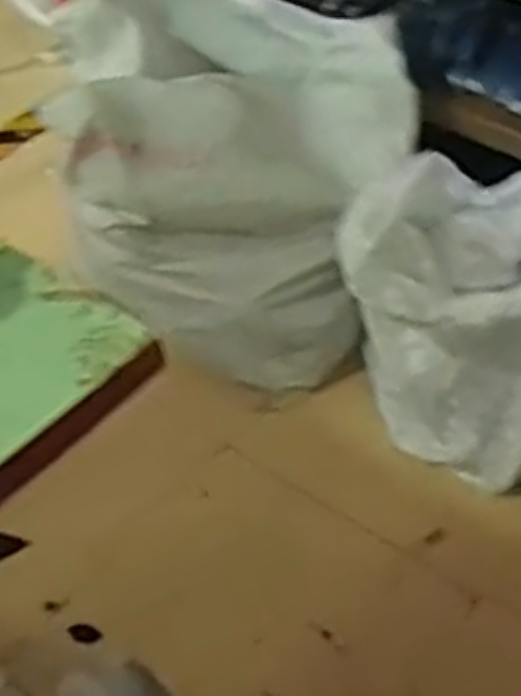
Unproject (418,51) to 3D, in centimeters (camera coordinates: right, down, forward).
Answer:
(30.0, -56.4, 210.9)

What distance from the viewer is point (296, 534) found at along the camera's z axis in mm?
1818

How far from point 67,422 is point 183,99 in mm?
931

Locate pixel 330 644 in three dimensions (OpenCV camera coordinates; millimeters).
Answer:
(107, 439, 1749)

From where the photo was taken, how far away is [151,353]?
1104mm

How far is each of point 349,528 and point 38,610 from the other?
482 millimetres

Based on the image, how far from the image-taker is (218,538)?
1816mm

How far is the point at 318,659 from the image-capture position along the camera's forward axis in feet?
5.721

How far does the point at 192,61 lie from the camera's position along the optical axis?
2.016 meters

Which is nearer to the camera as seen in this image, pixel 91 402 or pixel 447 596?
pixel 91 402

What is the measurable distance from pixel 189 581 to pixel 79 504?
0.680ft

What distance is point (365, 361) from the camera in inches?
77.85

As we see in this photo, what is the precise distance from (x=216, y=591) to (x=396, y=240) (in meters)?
0.605

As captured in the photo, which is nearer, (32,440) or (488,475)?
(32,440)

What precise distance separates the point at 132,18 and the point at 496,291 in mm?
790

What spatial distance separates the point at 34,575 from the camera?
1796 mm

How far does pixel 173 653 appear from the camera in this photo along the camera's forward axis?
5.777ft

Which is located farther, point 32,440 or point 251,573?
point 251,573

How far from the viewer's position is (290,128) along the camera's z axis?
1921 millimetres

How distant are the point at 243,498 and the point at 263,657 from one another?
0.240 metres

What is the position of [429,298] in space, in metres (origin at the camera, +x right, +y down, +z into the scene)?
(0.269, -0.077, 1.787)
